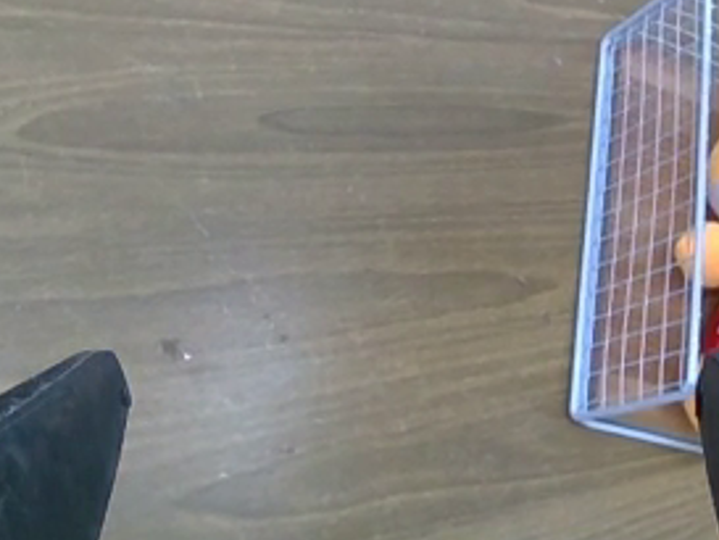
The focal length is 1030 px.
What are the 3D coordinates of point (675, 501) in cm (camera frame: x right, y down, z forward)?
(14.6, 10.7, 46.7)

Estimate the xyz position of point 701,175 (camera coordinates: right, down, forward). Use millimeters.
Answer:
(140, -39, 409)

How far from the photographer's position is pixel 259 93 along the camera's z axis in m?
0.44

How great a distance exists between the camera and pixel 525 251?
467 mm

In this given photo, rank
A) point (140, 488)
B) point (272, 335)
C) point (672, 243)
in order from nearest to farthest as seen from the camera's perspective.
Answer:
point (140, 488), point (272, 335), point (672, 243)

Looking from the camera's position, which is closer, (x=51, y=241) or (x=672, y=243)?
(x=51, y=241)

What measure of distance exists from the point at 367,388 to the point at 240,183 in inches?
3.85

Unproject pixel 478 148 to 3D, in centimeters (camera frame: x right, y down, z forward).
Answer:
(5.5, -5.6, 47.1)

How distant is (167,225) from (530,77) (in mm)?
194

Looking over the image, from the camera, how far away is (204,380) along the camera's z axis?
0.40 m

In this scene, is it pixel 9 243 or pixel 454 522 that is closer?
pixel 9 243

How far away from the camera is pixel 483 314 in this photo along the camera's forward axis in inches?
17.79

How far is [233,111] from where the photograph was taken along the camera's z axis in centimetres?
42.9

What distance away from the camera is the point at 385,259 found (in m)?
0.44

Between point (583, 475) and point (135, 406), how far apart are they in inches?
7.71

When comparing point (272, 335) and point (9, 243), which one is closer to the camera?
point (9, 243)

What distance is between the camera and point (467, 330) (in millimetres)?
446

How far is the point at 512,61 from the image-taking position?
19.31 inches

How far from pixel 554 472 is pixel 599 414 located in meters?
0.03

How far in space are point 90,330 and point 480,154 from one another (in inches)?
7.50

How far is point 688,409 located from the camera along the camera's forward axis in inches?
17.87

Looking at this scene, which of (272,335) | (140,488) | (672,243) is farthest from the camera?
(672,243)
